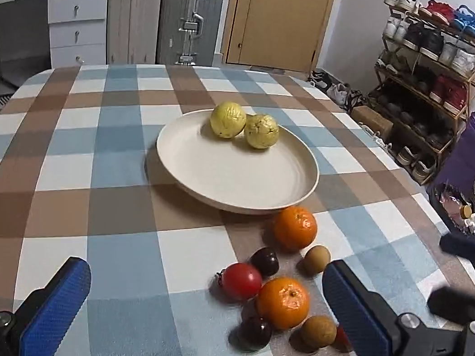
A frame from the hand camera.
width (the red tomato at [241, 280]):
3.7 centimeters
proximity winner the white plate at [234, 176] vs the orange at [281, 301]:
the orange
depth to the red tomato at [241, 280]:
24.9 centimeters
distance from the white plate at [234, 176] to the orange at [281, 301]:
21.6 centimeters
